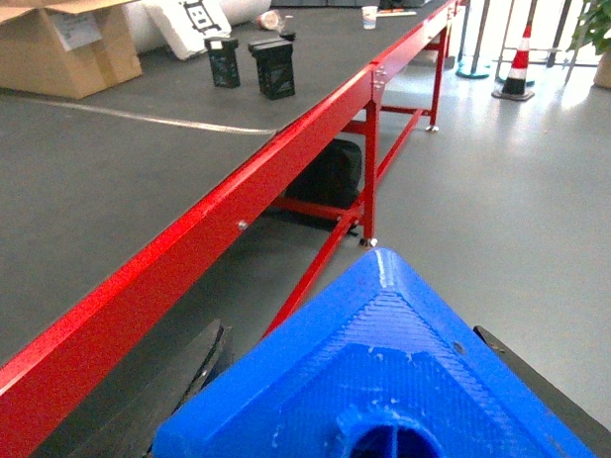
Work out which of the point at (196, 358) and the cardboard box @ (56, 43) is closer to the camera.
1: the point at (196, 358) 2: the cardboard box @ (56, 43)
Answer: 1
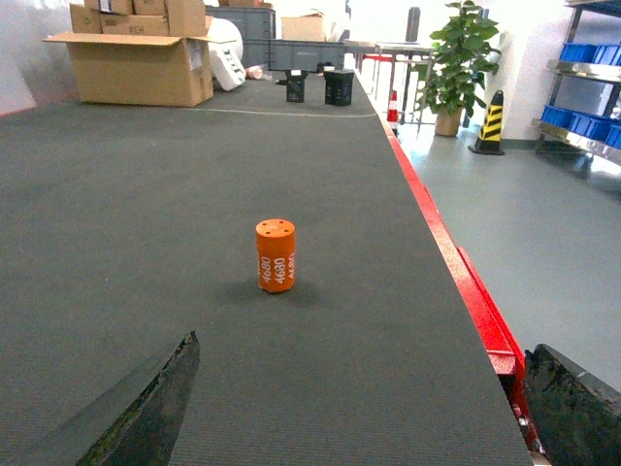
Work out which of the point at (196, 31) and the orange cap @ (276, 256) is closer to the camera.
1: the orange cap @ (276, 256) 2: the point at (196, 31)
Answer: 1
